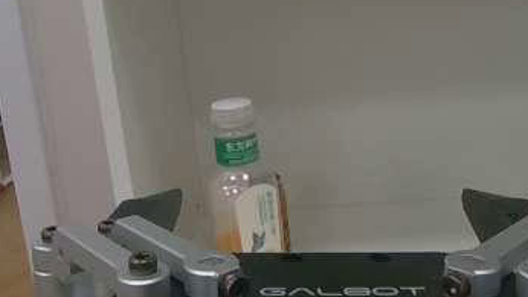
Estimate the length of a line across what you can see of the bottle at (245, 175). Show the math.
Physical span ≈ 6.1 cm
Edges: (210, 178), (274, 173)
Span in pixels = √((274 − 210)² + (178 − 173)²) = 64 px
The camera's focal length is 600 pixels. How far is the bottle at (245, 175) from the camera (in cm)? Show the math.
Distance from the camera = focal length × physical span / span in pixels = 600 × 6.1 / 64 = 57.2 cm
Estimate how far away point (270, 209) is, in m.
0.57
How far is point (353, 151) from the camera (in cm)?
78.2
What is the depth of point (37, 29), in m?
0.79
